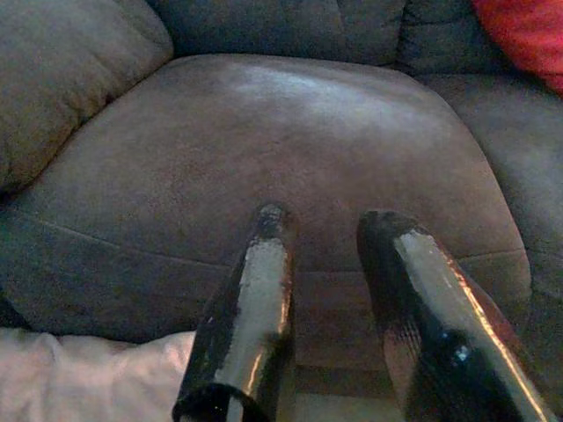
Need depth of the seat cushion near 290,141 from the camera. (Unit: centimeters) 36.7 cm
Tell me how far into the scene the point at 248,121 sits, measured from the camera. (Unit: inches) 15.2 in
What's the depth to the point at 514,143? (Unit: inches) 17.1 in
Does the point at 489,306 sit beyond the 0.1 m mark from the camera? no
